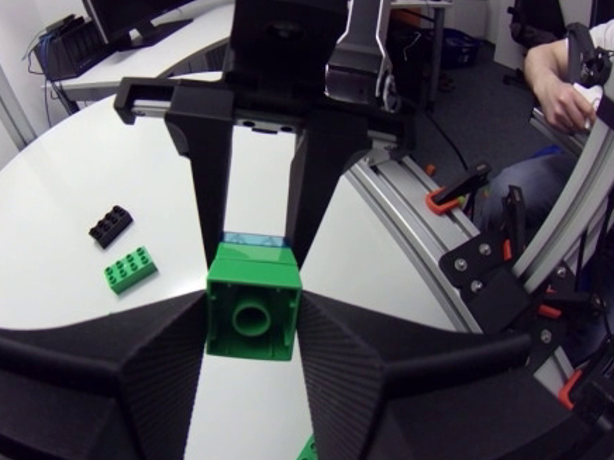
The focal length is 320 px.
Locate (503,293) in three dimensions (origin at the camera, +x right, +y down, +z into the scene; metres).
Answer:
(0.173, 0.056, 0.237)

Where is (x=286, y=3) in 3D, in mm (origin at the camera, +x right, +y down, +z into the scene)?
(-4, -83, 97)

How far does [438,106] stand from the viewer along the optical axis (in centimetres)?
189.9

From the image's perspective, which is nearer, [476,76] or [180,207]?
[180,207]

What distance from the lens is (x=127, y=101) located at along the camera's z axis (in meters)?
0.134

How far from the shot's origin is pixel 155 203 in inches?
17.10

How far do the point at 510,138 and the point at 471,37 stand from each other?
129.2 cm

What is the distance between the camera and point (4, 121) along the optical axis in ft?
1.758

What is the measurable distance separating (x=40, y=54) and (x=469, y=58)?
9.814 ft

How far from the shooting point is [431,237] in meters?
0.337

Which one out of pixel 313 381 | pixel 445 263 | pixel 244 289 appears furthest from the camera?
pixel 445 263

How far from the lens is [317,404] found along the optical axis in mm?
78

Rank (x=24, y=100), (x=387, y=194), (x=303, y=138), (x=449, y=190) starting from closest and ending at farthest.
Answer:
1. (x=303, y=138)
2. (x=449, y=190)
3. (x=387, y=194)
4. (x=24, y=100)

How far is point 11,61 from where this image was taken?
773mm

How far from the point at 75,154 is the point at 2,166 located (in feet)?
1.842

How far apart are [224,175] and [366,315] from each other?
91 mm

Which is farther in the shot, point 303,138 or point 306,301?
point 303,138

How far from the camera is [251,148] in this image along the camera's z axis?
0.502 meters

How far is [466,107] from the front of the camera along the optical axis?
189.8cm

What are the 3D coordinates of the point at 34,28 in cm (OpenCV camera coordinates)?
(-144.1, -111.7, 100.0)

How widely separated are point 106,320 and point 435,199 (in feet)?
1.153

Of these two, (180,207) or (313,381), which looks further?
(180,207)

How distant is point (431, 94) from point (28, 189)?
2.016 metres
